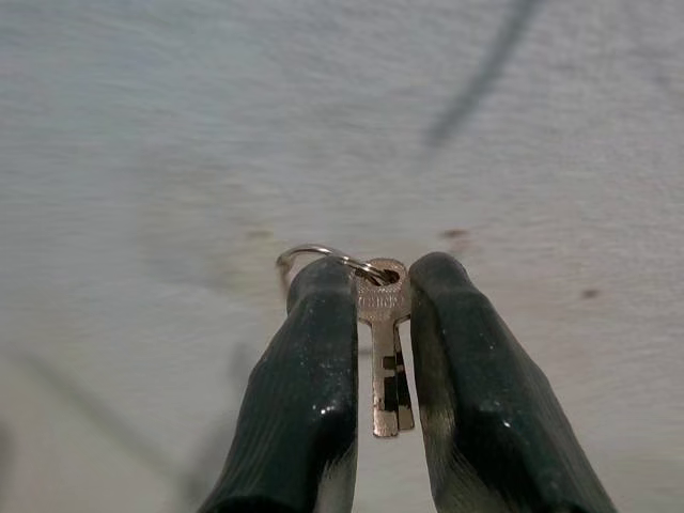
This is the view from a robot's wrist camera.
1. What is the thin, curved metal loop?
It is a key ring.
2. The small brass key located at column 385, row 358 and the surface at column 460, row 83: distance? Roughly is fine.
The distance is about 73 millimetres.
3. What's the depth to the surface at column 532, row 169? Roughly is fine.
Roughly 120 millimetres from the viewpoint.
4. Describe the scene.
Two gripper fingers are positioned on either side of what look like two small metal keys on a thin ring. Behind them is a pale, mostly plain surface with a few small brownish marks and soft shadows.
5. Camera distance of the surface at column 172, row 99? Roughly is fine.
About 122 millimetres from the camera.
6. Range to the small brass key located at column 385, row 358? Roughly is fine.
About 110 millimetres.
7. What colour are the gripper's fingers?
Black or very dark grey
